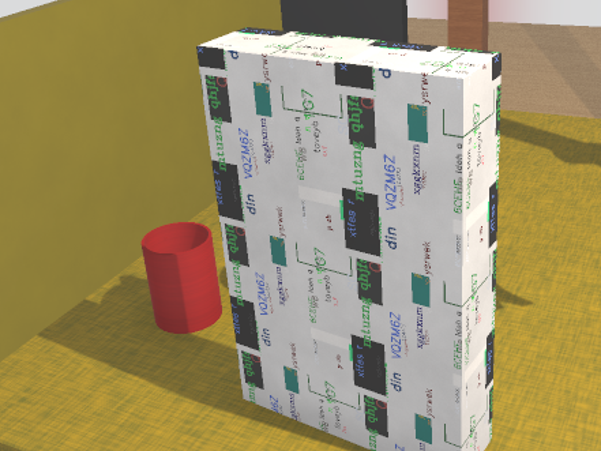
Q1. I need to know which is nearer the camera, the box at (361, 235) or the mug at (181, 277).
[a] the mug
[b] the box
A1. b

Q2. The point at (91, 241) vs the point at (428, 391), which is nearer the lens?
[a] the point at (91, 241)
[b] the point at (428, 391)
A2. b

Q3. Check whether the distance from the camera to the point at (228, 349) is below 190 centimetres.
[a] Yes
[b] No
A3. a

Q4. Find the distance between the point at (349, 27) and the camera.
[a] 216.6 centimetres
[b] 404.9 centimetres
A4. a

Q5. In this picture, how far from the camera is the point at (458, 383)?
[a] 27.9 centimetres
[b] 13.8 centimetres
[c] 56.4 centimetres
[d] 114.0 centimetres
A5. c

Q6. Please report the distance between the lens and the point at (327, 280).
[a] 59.4 centimetres
[b] 41.3 centimetres
[c] 85.6 centimetres
A6. a

Q7. Please tell me the depth of the point at (469, 104) as seen from the camera.
[a] 47.8 centimetres
[b] 28.8 centimetres
A7. a

Q8. Estimate the true distance between the box at (361, 235) and the point at (428, 391).
[a] 12.4 centimetres
[b] 19.6 centimetres
A8. a

